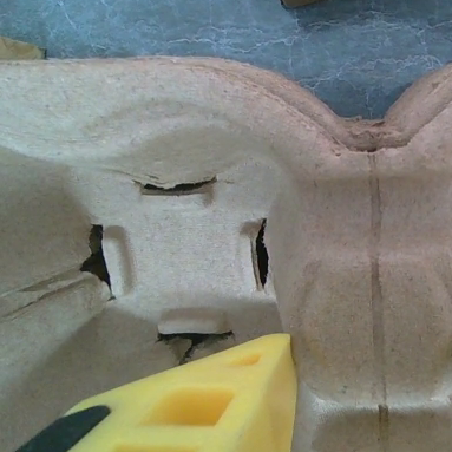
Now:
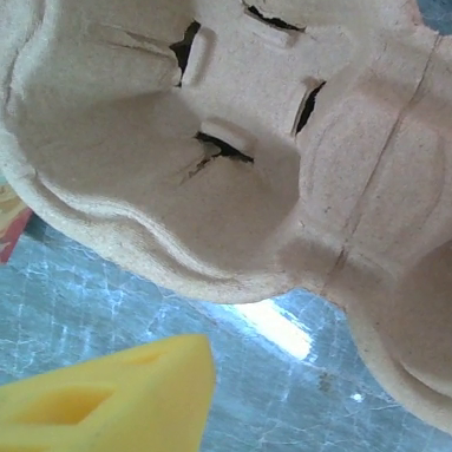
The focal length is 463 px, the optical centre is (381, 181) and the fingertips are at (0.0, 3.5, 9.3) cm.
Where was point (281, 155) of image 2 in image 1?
[259, 312]
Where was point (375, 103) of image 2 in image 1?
[338, 257]
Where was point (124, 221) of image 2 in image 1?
out of view
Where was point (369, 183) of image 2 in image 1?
[375, 341]
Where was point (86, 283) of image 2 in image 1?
out of view
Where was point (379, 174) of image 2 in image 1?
[380, 327]
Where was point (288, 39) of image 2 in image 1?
[203, 198]
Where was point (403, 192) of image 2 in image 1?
[416, 332]
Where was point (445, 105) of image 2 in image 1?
[410, 211]
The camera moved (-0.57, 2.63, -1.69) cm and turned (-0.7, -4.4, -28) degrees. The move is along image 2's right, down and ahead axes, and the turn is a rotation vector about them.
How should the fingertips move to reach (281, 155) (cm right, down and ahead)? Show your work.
In image 1: (259, 312)
Lens distortion: small
Without the rotation = (259, 312) rotated by (0.7, 4.4, 28) degrees = (251, 241)
Disparity in y = 241 - 155 = 86 px
Pixels from centre = 241 - 181 = 60 px
Depth = (focal length * move down - pixels from centre * move ahead) / disparity = (463 * 2.63 - 60 * (-1.69)) / 86 = (1217.69 - (-101.4)) / 86 = 1319.09 / 86 = 15.3 cm
Right of the camera = (x - centre x) * depth / focal length = (281 - 381) * 15.3 / 463 = -3.3 cm
Down from the camera = (y - centre y) * depth / focal length = (155 - 181) * 15.3 / 463 = -0.9 cm
From the fingertips = (right, down, depth) - fingertips = (-3.3, -0.9, 15.3) - (0.0, 3.5, 9.3) = (-3.3, -4.4, 6.0) cm
Would closing now pinch that exact spot? no
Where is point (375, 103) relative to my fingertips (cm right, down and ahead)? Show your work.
In image 1: (338, 257)
Lens distortion: small
Without the rotation = (338, 257) rotated by (0.7, 4.4, 28) degrees = (343, 231)
Disparity in y = 231 - 103 = 128 px
Pixels from centre = 231 - 181 = 50 px
Depth = (focal length * move down - pixels from centre * move ahead) / disparity = (463 * 2.63 - 50 * (-1.69)) / 128 = (1217.69 - (-84.5)) / 128 = 1302.19 / 128 = 10.2 cm
Right of the camera = (x - centre x) * depth / focal length = (375 - 381) * 10.2 / 463 = -0.1 cm
Down from the camera = (y - centre y) * depth / focal length = (103 - 181) * 10.2 / 463 = -1.7 cm
From the fingertips = (right, down, depth) - fingertips = (-0.1, -1.7, 10.2) - (0.0, 3.5, 9.3) = (-0.1, -5.2, 0.9) cm
Would closing now pinch that exact spot? no
